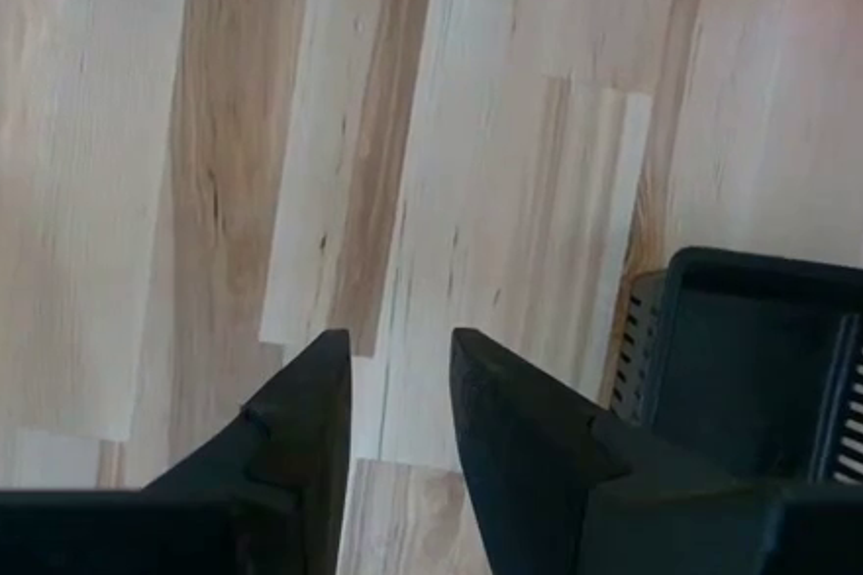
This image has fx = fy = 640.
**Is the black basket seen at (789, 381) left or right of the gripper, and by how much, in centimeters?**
right by 15.8

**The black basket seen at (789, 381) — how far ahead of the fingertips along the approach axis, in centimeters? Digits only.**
11.3

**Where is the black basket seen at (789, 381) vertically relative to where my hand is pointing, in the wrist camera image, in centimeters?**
down by 7.4

